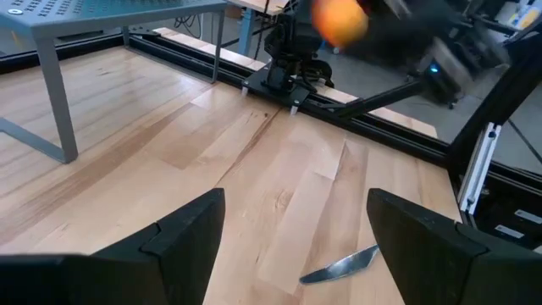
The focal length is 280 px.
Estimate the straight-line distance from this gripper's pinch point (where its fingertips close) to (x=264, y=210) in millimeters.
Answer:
225

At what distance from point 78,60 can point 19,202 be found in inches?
13.66

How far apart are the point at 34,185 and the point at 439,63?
396 mm

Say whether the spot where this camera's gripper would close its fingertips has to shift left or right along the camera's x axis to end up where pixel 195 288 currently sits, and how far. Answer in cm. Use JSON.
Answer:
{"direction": "left", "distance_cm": 3.2}

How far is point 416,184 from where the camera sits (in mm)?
445

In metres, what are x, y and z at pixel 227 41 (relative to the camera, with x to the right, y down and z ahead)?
(-0.450, -1.110, 2.686)

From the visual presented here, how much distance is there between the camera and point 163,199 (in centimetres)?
30.7

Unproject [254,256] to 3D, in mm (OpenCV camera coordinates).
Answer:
(-19, 103, 279)

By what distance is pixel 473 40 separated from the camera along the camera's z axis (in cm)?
19.1

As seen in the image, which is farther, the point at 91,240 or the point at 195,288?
the point at 91,240

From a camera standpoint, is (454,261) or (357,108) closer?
(454,261)

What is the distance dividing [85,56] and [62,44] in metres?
0.038

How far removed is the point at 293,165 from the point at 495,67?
26.5cm

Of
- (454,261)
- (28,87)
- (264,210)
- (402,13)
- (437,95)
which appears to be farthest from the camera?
(28,87)

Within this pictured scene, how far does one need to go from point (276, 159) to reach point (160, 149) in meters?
0.163

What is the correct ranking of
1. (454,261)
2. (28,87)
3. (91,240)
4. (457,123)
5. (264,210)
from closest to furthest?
1. (454,261)
2. (91,240)
3. (264,210)
4. (28,87)
5. (457,123)

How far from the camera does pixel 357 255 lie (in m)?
0.307

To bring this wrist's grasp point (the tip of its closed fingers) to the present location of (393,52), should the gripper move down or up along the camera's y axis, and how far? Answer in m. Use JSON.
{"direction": "up", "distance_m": 0.094}

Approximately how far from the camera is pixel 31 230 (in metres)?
0.246

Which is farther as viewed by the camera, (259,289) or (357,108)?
(357,108)

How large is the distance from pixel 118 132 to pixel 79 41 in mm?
289

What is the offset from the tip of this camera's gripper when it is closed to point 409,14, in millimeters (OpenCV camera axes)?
(83, -115, 77)

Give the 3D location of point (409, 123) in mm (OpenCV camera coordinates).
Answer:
(307, -72, 615)

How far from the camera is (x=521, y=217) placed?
1.597 feet

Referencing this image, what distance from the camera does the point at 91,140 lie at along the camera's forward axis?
35.3cm

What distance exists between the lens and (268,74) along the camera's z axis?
1.795 ft

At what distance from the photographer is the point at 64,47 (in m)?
0.495
